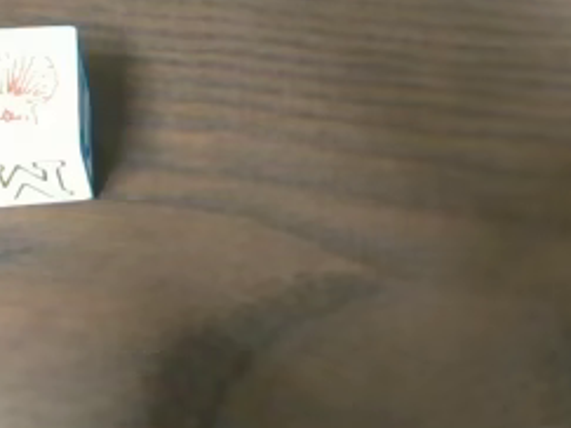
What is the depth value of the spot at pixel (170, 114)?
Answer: approx. 7.3 in
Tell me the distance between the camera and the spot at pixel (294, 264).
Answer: approx. 6.9 in
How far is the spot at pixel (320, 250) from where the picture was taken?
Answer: approx. 7.0 in
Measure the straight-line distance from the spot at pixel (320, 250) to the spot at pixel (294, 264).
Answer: approx. 0.3 in
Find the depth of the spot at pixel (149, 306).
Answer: approx. 6.6 in
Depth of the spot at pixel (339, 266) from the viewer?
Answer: approx. 7.0 in
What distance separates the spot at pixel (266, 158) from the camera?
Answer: approx. 7.3 in
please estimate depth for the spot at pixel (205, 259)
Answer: approx. 6.8 in
